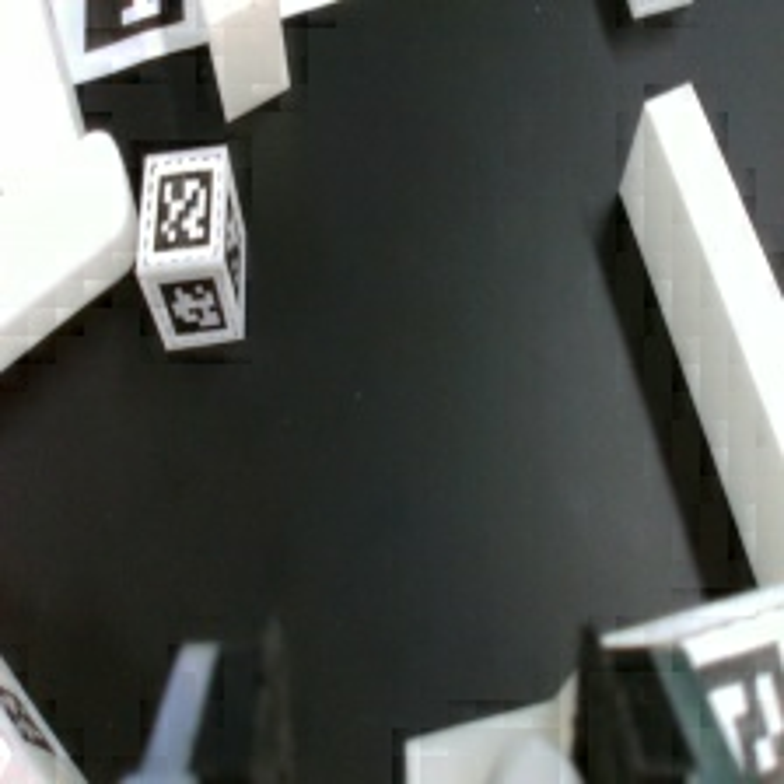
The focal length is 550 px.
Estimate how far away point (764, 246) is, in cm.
23.0
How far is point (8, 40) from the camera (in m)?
0.23
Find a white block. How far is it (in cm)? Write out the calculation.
Location: (190, 232)
Edge pixels: (141, 248), (243, 248)
Size in pixels = 243 - 141 = 102 px
Actual size ≈ 3.6 cm
Depth = focal length × actual size / size in pixels = 550 × 3.6 / 102 = 19.4 cm
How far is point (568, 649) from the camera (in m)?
0.19
